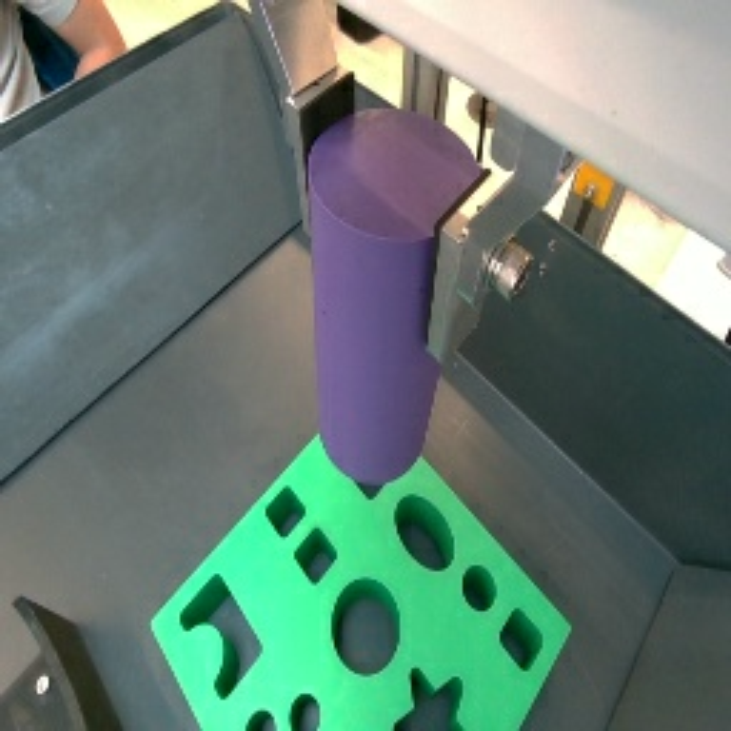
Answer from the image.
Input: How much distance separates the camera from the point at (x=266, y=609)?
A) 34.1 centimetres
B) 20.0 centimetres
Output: A
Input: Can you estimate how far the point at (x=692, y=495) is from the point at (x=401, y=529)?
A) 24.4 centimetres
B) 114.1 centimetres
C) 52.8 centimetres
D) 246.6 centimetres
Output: A
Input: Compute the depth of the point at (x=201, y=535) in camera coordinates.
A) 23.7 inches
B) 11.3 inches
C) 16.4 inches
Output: C
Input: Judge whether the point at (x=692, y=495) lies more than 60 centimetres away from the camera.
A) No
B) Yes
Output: A
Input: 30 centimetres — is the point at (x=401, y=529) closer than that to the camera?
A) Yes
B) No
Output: B
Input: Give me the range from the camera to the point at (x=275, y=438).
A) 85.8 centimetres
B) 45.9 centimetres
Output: B
